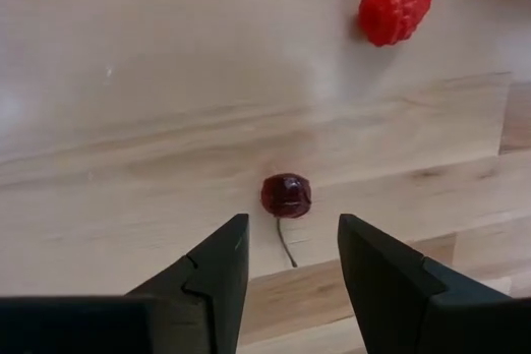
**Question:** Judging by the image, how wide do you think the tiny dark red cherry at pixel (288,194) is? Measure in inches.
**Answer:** 0.9 in

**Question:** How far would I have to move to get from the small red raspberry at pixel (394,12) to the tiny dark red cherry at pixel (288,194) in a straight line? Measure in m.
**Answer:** I get 0.079 m.

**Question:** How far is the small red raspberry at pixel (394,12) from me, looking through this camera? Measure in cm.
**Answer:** Maybe 11.9 cm.

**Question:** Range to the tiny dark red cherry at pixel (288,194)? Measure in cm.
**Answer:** Estimated at 13.6 cm.

